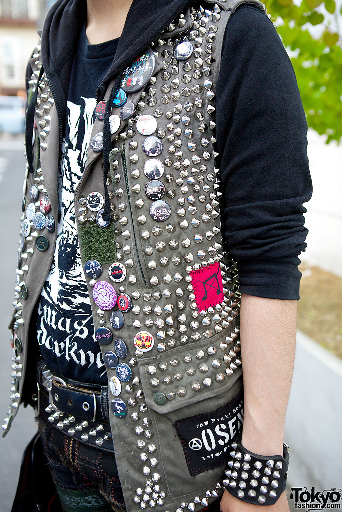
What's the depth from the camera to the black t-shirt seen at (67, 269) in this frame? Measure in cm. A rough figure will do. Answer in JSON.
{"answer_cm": 82}
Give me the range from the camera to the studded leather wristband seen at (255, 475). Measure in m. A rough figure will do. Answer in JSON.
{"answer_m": 0.74}
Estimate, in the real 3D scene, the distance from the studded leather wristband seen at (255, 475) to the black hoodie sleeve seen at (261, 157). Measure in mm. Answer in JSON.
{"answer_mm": 373}
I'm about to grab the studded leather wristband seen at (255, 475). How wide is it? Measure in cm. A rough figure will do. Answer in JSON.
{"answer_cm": 7}
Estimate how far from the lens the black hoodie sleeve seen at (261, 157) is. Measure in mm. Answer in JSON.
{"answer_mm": 718}
